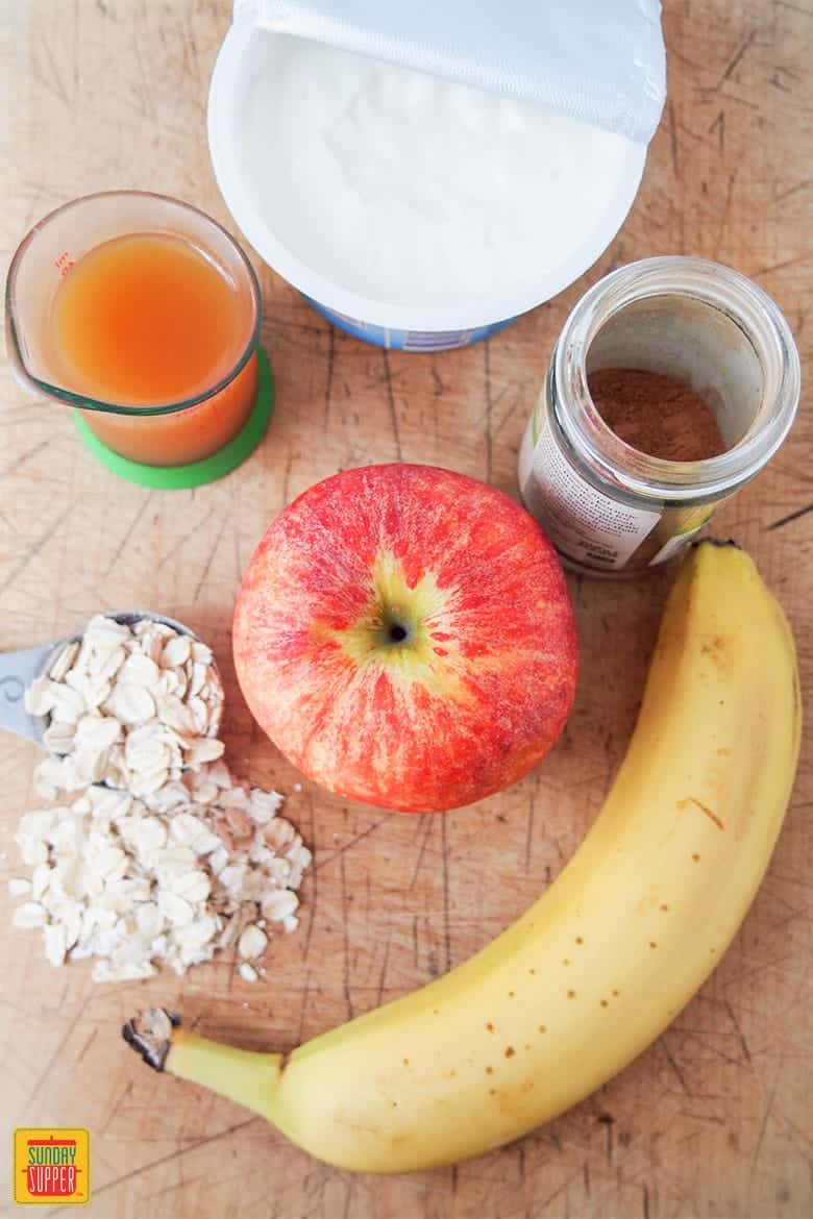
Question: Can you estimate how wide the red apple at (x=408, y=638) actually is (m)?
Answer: 0.075

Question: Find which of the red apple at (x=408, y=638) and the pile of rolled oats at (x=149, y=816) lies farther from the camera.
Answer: pile of rolled oats

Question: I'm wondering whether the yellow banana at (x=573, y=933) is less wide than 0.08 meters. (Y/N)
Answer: Y

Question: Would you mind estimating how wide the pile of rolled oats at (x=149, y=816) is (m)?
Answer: 0.064

